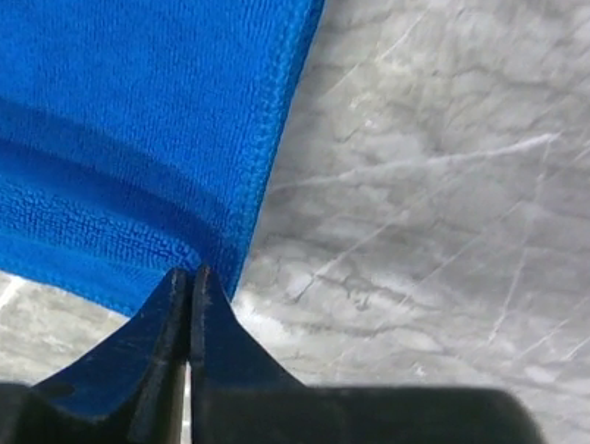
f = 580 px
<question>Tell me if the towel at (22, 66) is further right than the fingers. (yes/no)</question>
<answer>No.</answer>
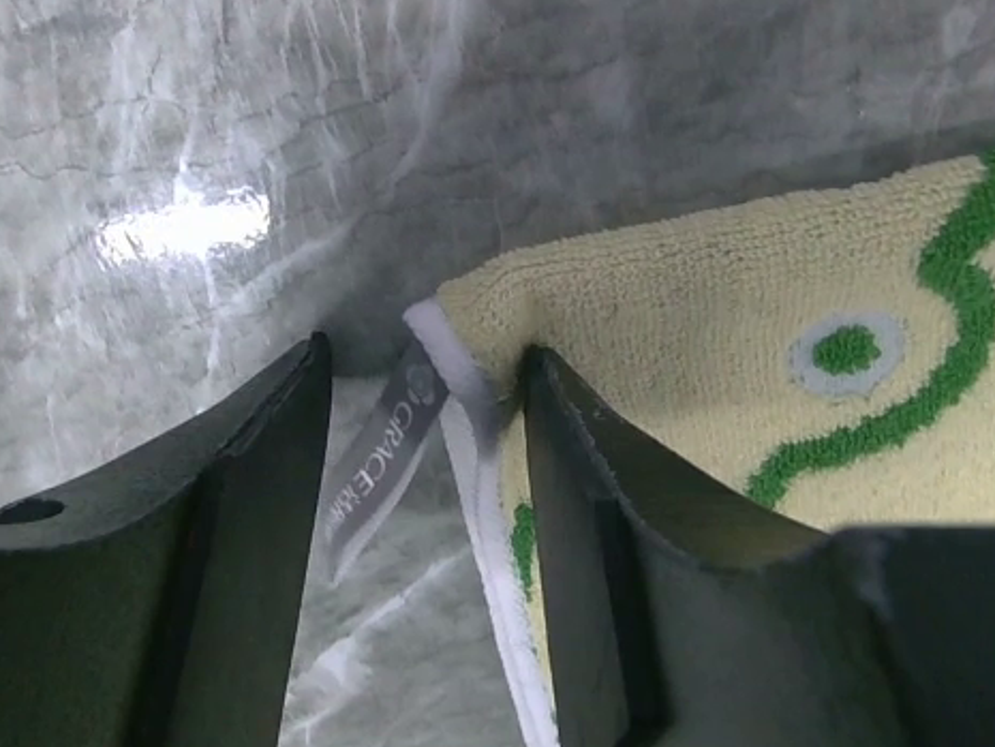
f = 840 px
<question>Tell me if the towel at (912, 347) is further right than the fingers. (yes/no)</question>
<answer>Yes.</answer>
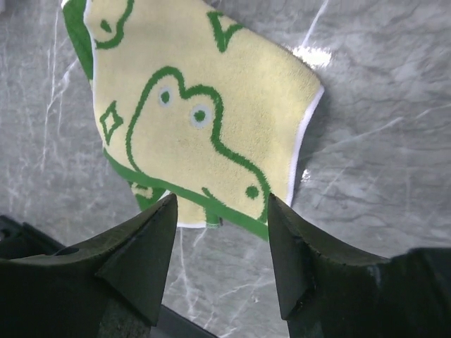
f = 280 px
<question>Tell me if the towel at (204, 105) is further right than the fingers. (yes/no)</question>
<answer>No.</answer>
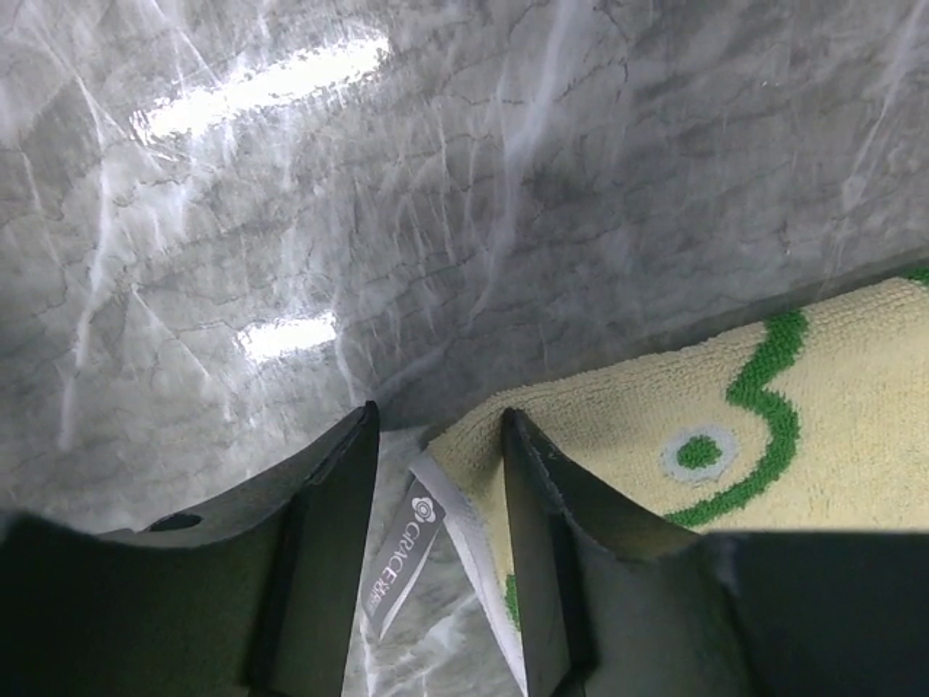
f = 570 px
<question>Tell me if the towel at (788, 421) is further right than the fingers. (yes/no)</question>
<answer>Yes.</answer>
